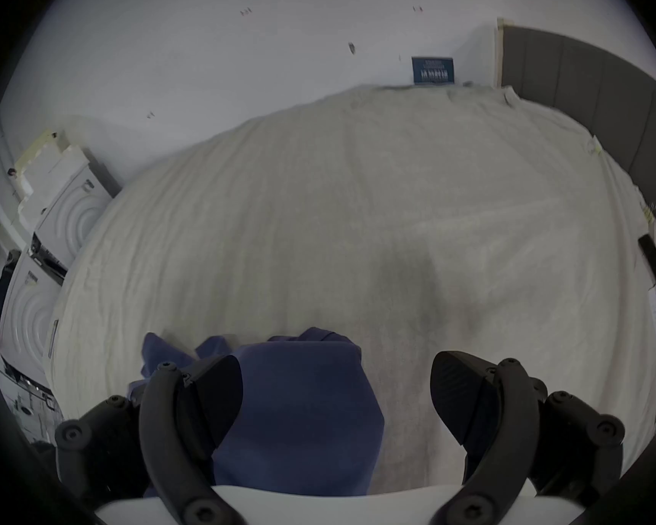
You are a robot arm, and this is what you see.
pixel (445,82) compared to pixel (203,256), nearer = Pixel (203,256)
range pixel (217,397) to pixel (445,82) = 1051 millimetres
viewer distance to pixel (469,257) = 174 millimetres
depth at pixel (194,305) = 227 millimetres
